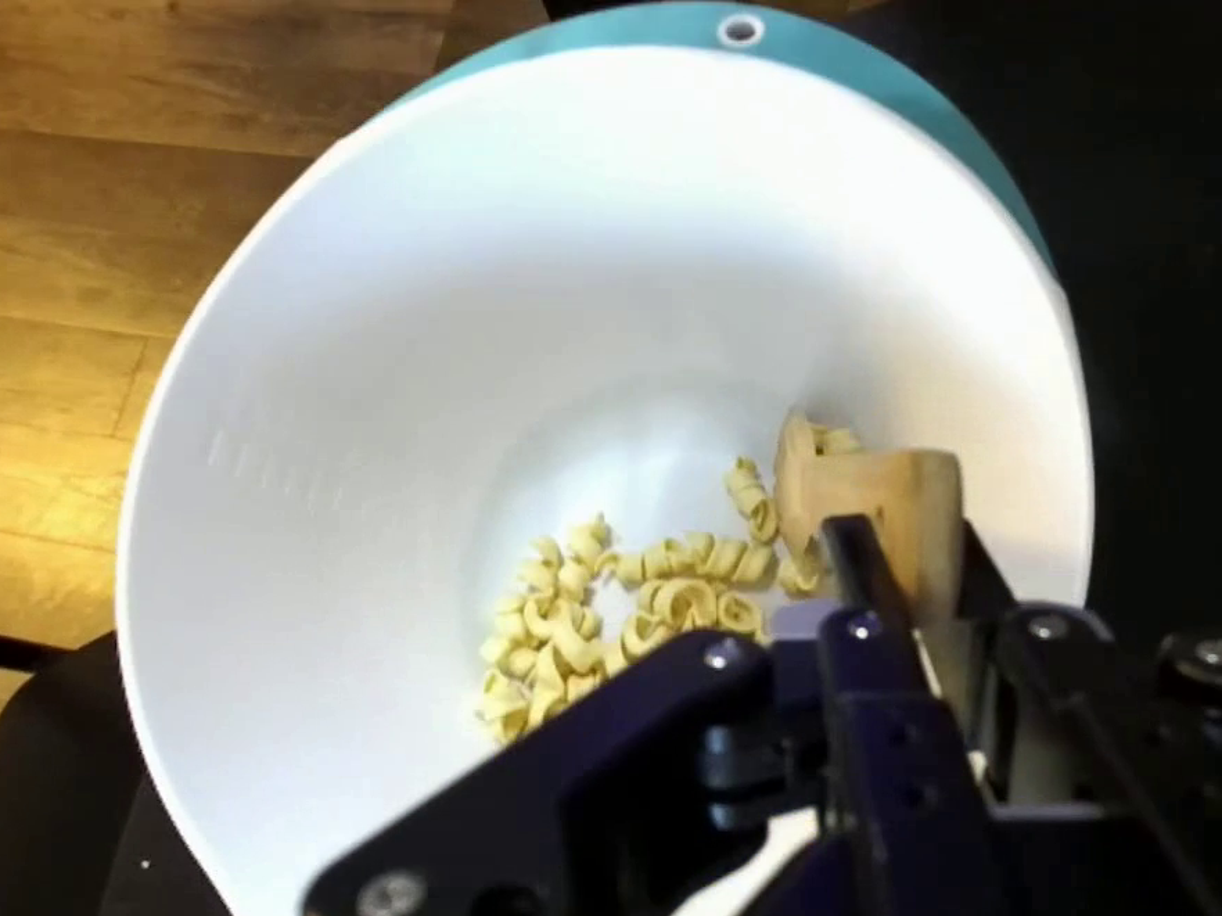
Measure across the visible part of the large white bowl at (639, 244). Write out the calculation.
Physical size ≈ 28.4 cm
Opposite edges: (124, 666), (1008, 215)
Size in pixels = √((1008 − 124)² + (666 − 215)²) = 992 px
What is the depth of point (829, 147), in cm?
31.3
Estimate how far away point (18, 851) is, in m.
0.73
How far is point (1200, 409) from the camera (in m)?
0.44
